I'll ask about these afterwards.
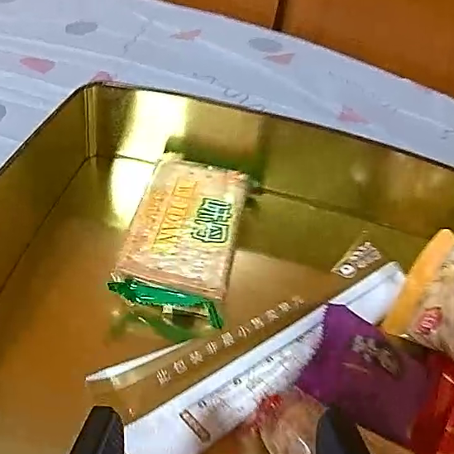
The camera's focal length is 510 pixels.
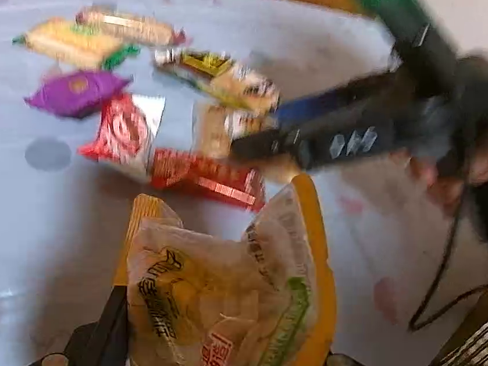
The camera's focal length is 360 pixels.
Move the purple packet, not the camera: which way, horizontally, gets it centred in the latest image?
right
